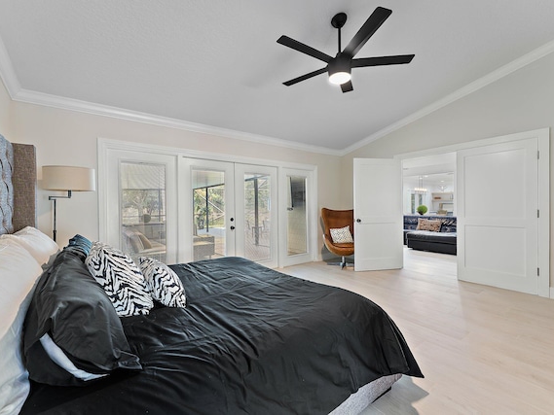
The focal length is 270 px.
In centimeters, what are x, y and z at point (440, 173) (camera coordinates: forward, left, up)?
(863, -538, 111)

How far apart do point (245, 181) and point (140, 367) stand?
3.71 meters

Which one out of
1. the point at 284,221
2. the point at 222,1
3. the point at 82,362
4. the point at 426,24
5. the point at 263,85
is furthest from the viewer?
the point at 284,221

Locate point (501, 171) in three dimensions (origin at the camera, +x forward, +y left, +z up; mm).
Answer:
(3697, -3188, 507)

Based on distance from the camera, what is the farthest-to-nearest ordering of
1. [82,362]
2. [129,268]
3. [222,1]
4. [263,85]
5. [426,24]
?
[263,85] → [426,24] → [222,1] → [129,268] → [82,362]

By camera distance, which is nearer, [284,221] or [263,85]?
[263,85]

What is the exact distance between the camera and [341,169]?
6.03 metres

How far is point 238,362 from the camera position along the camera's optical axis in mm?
1088

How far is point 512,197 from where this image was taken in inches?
142

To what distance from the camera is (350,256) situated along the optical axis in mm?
5380

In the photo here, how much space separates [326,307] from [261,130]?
3.48 metres

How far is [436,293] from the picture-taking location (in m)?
3.46

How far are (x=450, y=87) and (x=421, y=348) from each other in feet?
12.0

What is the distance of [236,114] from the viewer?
149 inches

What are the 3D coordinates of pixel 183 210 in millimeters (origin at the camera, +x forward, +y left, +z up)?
(3835, 1337, -45)

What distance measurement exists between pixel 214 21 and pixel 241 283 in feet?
7.10

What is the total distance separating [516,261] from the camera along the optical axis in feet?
11.7

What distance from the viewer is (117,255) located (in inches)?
61.7

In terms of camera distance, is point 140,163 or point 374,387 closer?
point 374,387

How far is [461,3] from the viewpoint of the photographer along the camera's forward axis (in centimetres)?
238

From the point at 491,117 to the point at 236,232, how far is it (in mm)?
4173

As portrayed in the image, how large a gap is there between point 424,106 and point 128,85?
434cm

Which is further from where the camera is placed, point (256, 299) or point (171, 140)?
point (171, 140)
